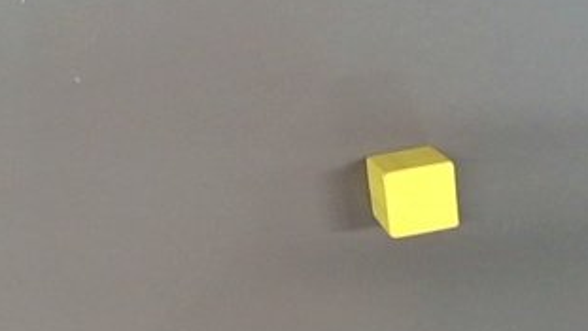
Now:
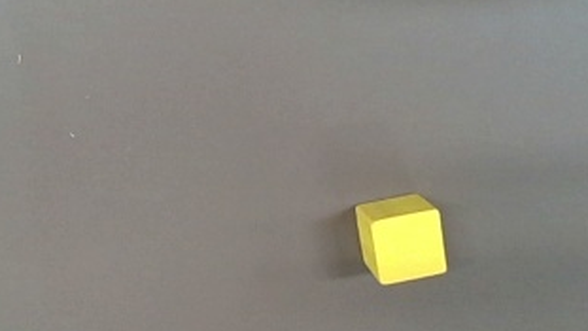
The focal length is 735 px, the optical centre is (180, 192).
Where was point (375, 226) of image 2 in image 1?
[387, 177]
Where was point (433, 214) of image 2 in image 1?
[447, 167]
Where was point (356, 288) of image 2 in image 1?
[366, 241]
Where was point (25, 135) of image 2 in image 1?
[28, 78]
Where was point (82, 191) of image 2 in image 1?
[86, 138]
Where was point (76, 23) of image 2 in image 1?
out of view
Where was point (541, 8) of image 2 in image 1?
out of view
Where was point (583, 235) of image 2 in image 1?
out of view
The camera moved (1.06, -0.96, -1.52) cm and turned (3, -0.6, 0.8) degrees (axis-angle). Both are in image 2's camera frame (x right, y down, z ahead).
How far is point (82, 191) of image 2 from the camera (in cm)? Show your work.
Match in image 1: (86, 138)
Lens distortion: small
Corrected for the turn = (86, 138) rotated by (-3, 0.6, -0.8) degrees = (94, 178)
Parallax in y = 178 - 191 = -13 px
Pixels from centre = 178 - 192 = -14 px
Depth = (focal length · move down - pixels from centre · move ahead) / parallax = (735 · (-0.96) - (-14) · (-1.52)) / (-13) = (-705.6 - 21.28) / (-13) = -726.88 / (-13) = 55.9 cm
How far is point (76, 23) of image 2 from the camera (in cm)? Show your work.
Match in image 1: out of view, so can't triangulate
Estimated depth ≈ 52.7 cm
